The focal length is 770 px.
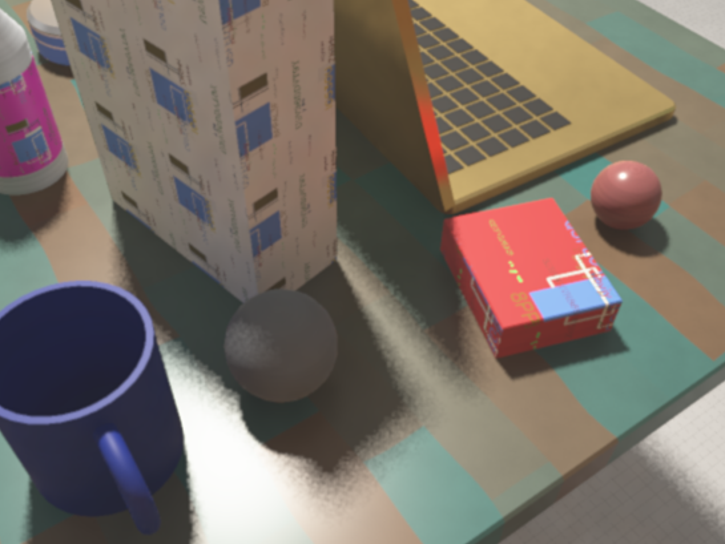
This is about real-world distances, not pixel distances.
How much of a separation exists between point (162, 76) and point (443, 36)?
0.32 meters

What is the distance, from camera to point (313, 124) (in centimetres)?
38.9

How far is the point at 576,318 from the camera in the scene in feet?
1.38

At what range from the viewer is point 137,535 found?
1.169ft

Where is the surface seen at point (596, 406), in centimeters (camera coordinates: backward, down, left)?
(-40.8, 7.1, -12.4)

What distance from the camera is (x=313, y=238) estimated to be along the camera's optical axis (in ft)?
1.46

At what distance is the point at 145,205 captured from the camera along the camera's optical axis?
47.5 centimetres

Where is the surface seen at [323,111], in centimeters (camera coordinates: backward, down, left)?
(-39.0, -8.0, 1.9)

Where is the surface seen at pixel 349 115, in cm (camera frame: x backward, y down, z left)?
(-56.4, -11.4, 1.0)

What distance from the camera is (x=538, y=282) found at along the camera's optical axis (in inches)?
16.94

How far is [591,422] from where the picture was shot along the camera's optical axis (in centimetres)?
40.1

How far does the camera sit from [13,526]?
1.176ft

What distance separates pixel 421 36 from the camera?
0.63 metres
